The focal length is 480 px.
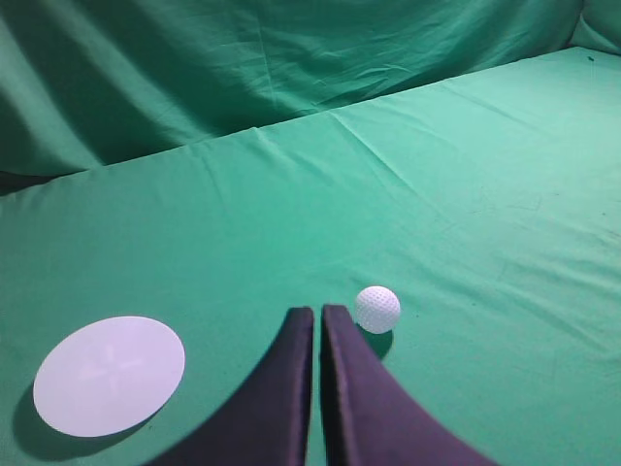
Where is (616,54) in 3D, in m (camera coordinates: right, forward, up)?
(0.569, 0.893, 0.301)

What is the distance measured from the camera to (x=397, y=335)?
16.38 inches

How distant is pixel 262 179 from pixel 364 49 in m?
0.334

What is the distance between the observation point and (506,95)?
0.799 metres

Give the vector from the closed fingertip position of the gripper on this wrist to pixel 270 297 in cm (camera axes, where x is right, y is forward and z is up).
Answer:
(-4.2, 34.9, -4.8)

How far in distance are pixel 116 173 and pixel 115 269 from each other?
232 millimetres

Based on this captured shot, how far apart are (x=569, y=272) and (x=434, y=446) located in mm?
453

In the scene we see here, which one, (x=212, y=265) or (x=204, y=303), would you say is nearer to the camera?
(x=204, y=303)

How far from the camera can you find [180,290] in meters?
0.490

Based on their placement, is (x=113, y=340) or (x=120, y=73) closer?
(x=113, y=340)

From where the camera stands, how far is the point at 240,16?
0.732m

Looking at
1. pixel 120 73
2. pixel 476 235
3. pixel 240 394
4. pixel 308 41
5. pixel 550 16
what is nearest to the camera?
pixel 240 394

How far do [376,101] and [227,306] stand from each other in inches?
20.12

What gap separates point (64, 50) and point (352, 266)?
1.655 feet

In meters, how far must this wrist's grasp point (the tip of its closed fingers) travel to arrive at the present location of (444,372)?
0.296

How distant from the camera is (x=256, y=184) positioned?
64.8cm

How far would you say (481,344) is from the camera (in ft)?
1.308

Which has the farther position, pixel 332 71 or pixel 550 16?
pixel 550 16

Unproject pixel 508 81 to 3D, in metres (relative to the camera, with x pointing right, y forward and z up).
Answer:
(0.350, 0.848, 0.239)

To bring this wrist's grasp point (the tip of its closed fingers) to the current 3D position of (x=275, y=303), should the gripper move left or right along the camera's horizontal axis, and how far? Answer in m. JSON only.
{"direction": "left", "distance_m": 0.037}

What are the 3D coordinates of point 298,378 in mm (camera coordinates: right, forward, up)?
(-2, 83, -28)

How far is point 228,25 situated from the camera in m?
0.731

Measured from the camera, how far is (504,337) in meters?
0.403

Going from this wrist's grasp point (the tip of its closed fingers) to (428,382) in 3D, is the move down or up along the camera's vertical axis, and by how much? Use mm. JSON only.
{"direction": "down", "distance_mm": 98}

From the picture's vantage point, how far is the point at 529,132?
27.12 inches

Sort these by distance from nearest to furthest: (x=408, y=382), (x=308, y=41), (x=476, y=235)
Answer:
(x=408, y=382) < (x=476, y=235) < (x=308, y=41)

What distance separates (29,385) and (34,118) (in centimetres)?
41.1
